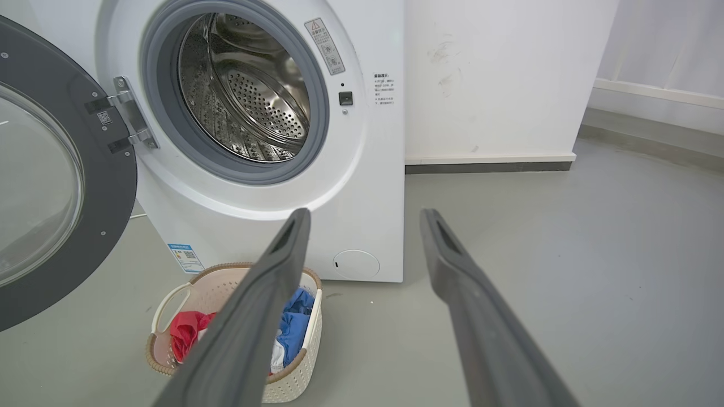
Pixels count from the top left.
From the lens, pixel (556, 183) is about 103.0 centimeters away.
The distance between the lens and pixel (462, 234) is 86.6 centimeters.
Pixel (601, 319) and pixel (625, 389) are 14.9 centimeters apart.
